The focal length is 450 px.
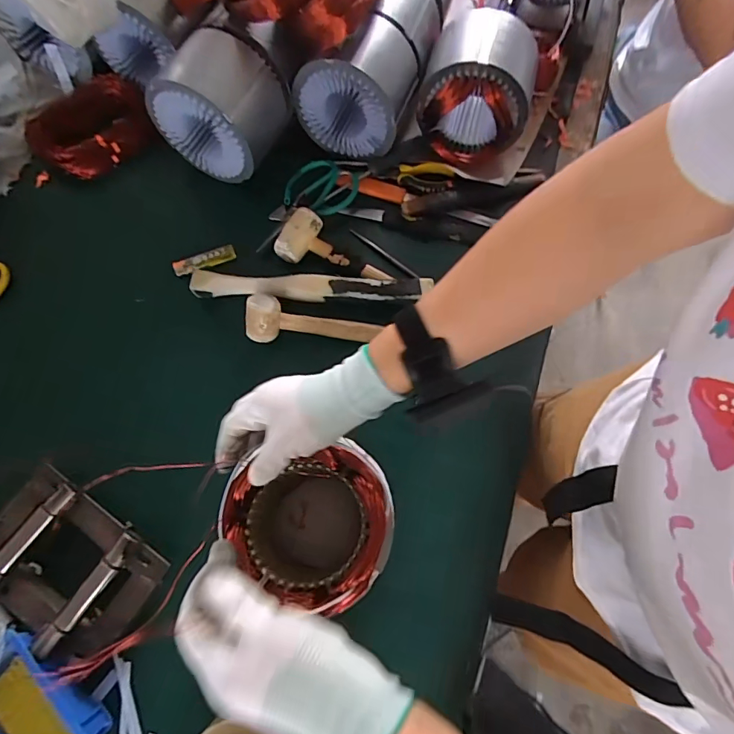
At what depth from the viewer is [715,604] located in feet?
0.707

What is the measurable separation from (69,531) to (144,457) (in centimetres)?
11.3

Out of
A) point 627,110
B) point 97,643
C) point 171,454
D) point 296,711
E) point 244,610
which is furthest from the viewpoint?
point 627,110

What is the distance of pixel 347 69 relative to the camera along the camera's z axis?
0.588 m

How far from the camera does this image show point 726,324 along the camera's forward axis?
8.63 inches

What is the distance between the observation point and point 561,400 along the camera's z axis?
0.598 meters

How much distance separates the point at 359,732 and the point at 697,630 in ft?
0.608

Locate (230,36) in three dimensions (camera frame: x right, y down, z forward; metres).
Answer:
(-0.178, -0.432, 0.582)

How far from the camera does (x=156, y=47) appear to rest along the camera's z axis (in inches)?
25.66

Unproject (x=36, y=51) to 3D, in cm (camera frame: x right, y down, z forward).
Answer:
(-52.8, -50.3, 71.1)

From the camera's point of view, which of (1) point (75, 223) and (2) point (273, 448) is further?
(1) point (75, 223)

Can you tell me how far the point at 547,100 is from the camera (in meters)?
0.762

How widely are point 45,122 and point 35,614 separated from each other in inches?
27.42

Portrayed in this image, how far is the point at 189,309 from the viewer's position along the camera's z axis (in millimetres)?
632

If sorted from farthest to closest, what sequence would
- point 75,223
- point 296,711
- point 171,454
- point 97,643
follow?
1. point 75,223
2. point 171,454
3. point 97,643
4. point 296,711

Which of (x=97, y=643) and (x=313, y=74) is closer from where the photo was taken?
(x=97, y=643)

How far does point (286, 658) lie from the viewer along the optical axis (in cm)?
25.6

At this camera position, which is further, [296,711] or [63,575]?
[63,575]

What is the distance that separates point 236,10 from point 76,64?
31.6 cm

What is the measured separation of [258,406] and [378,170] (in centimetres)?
49.6

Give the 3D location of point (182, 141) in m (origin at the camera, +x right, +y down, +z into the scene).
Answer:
(-0.273, -0.332, 0.657)

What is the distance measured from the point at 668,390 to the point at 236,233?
0.613 metres

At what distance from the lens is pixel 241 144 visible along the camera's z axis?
60.9cm
